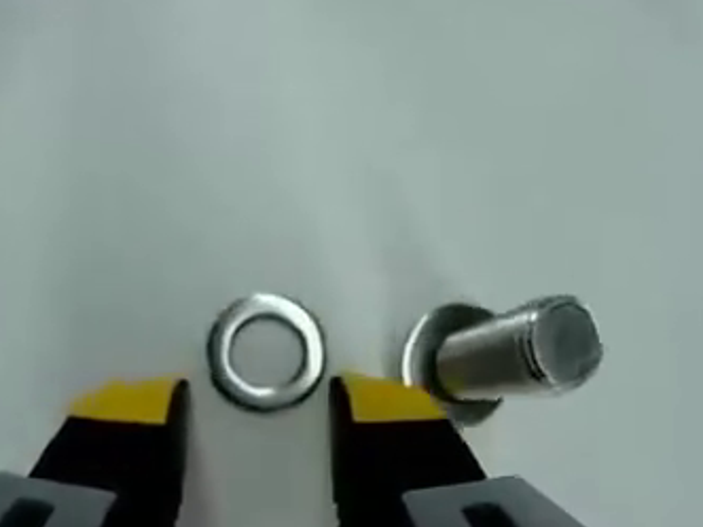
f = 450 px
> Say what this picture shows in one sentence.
A gripper with yellow-tipped black fingers is positioned around a shiny metal ring on a pale surface, with a metal bolt-like part to the right.
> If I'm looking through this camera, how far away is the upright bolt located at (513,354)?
Roughly 0.084 m.
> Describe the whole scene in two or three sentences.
Two black gripper fingers with yellow tips reach in from the bottom of the view over a plain, pale surface. A shiny metal ring lies between them, and a cylindrical metal piece with a round, flat base stands to the right. The rest of the surface is empty.
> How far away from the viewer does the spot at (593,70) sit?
Roughly 0.191 m.
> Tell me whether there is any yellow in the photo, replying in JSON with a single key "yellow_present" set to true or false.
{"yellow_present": true}
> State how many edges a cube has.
A cube has 12 edges.
